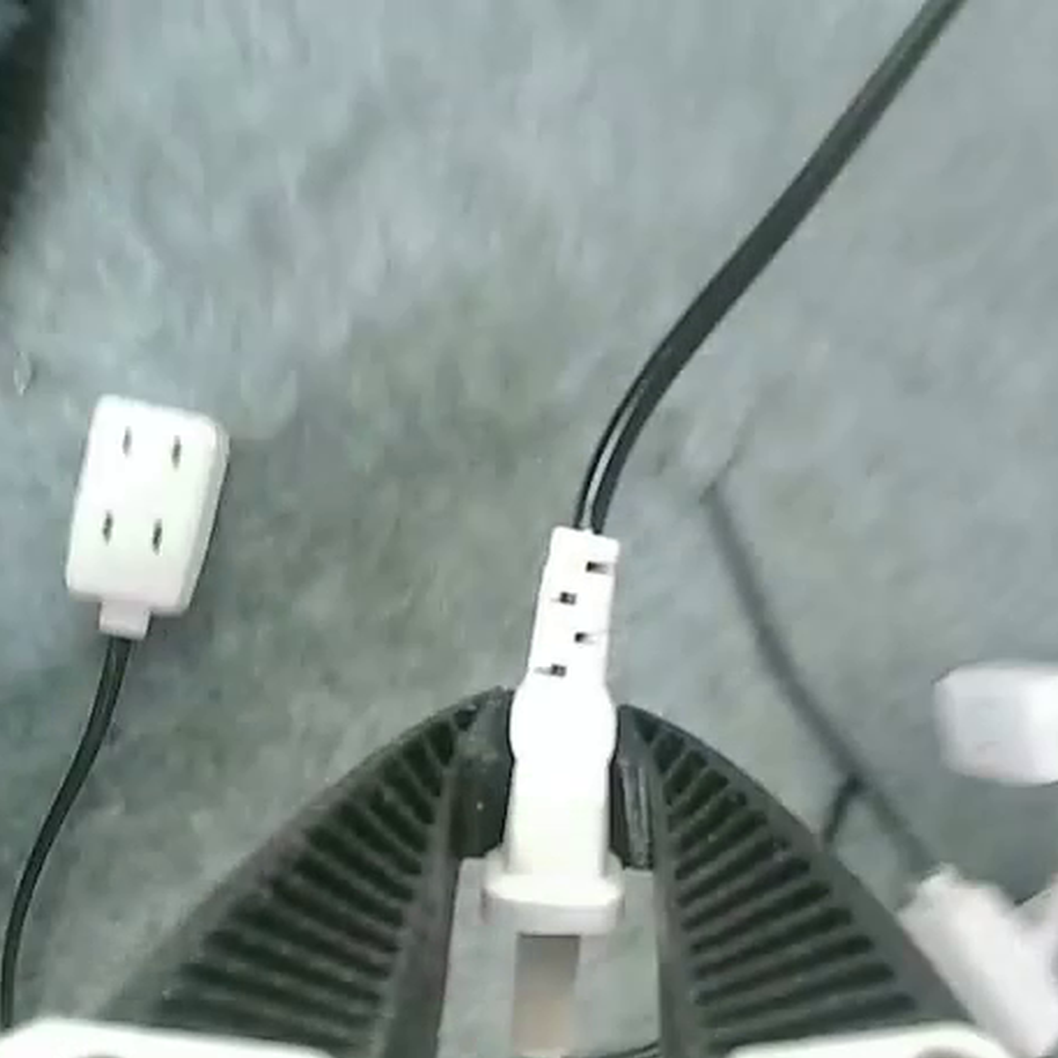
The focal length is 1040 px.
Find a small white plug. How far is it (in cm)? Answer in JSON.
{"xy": [151, 480], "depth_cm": 26.6}
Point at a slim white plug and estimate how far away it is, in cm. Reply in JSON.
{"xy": [552, 880], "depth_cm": 11.2}
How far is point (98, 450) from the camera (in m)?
0.264
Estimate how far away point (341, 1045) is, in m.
0.075
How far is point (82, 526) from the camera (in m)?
0.262
